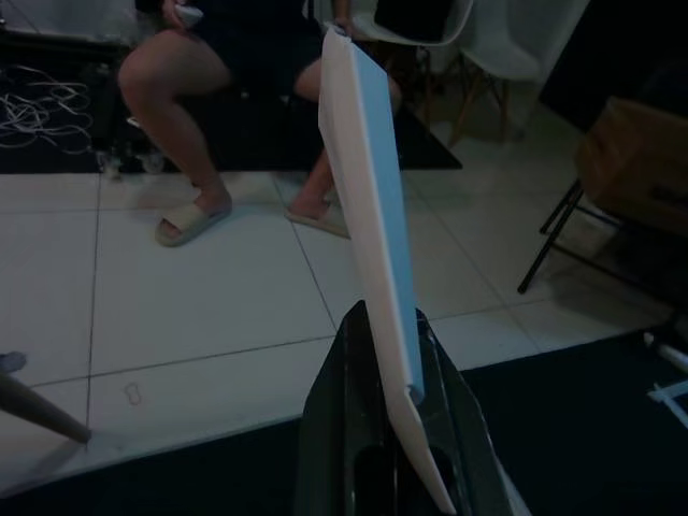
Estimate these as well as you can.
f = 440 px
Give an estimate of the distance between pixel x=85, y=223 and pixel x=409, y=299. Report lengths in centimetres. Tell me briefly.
Roughly 123.8 centimeters in a straight line.
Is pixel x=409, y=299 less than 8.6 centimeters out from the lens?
Yes.
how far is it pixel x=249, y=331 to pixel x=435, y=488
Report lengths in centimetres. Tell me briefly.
Straight line: 96.1 centimeters.
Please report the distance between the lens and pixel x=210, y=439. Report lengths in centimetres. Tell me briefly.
80.3 centimeters, roughly.
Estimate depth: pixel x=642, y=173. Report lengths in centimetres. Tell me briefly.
About 95.5 centimeters.
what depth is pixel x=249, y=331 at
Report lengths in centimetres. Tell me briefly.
About 98.3 centimeters.
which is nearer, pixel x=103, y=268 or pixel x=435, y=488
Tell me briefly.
Pixel x=435, y=488 is nearer the lens.
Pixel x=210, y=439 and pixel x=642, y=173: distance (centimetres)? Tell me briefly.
The distance is about 104.6 centimeters.
